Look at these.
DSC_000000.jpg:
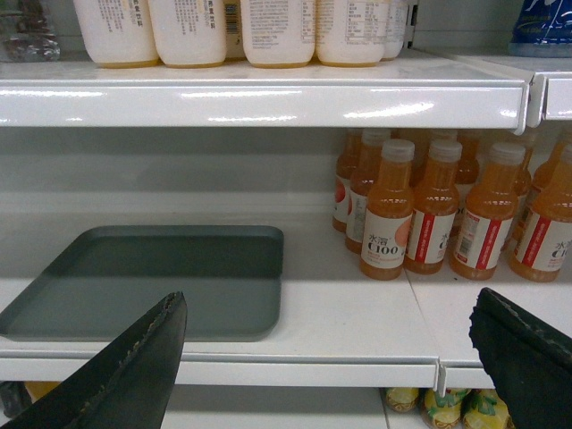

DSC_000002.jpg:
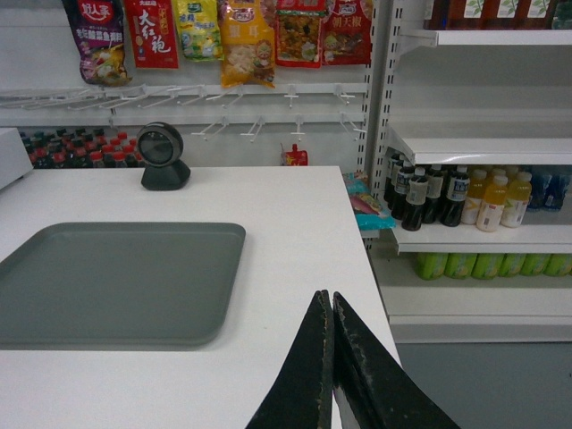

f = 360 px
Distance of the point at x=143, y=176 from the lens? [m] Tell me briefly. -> Roughly 0.753 metres from the viewpoint.
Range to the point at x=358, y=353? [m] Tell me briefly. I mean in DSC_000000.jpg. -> It's roughly 0.409 metres from the lens.
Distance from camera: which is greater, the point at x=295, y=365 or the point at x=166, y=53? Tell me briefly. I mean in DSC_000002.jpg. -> The point at x=166, y=53, I'd say.
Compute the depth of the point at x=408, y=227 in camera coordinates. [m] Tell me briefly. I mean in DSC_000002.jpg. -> 1.149 metres or so.
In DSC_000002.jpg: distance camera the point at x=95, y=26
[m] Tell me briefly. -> About 1.049 metres.
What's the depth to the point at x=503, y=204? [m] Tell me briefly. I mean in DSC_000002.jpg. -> Its depth is about 1.097 metres.
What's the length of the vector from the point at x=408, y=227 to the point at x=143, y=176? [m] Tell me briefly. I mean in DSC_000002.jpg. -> They're about 0.801 metres apart.
